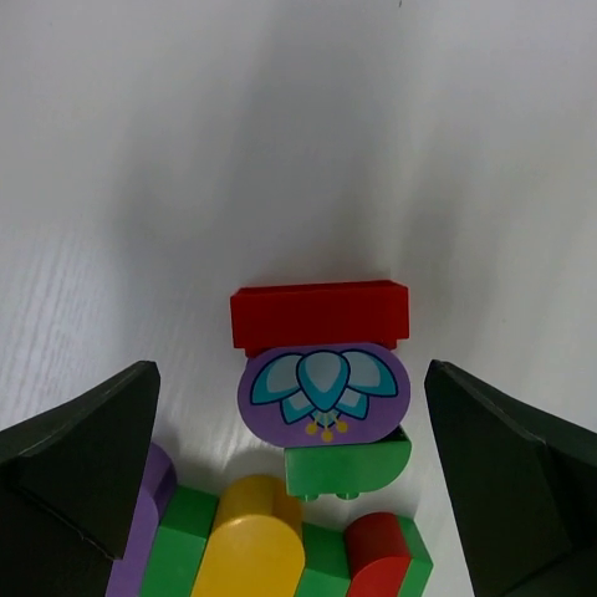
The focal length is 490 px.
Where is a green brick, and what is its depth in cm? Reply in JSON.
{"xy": [184, 529], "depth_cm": 18.6}
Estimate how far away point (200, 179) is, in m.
0.197
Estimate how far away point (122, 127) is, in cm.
19.4
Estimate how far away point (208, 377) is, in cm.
20.7
